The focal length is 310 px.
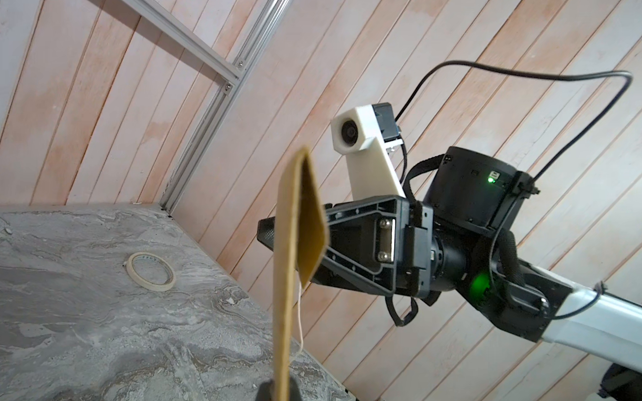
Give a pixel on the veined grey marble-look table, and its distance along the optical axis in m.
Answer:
(61, 342), 0.325 m

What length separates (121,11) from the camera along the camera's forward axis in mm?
470

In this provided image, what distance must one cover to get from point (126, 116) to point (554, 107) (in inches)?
32.85

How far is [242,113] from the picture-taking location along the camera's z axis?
30.70 inches

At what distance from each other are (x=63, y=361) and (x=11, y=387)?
0.053 metres

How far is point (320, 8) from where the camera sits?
0.740 m

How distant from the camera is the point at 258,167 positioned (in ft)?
2.548

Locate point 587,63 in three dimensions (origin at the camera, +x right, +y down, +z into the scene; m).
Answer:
(0.483, -0.235, 0.659)

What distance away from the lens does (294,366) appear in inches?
23.42

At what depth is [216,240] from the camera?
802 mm

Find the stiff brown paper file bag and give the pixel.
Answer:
[286,271]

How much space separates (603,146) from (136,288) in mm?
877

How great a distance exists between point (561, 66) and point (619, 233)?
310mm

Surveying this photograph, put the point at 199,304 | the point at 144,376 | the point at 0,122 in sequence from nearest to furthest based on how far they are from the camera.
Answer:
the point at 144,376 < the point at 0,122 < the point at 199,304

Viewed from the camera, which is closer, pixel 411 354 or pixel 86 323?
pixel 86 323

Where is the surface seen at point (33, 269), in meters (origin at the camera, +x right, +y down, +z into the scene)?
(-0.405, 0.090, 0.374)

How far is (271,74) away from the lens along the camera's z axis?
2.509 ft

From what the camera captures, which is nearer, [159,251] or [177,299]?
[177,299]

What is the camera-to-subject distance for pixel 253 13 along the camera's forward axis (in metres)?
0.720
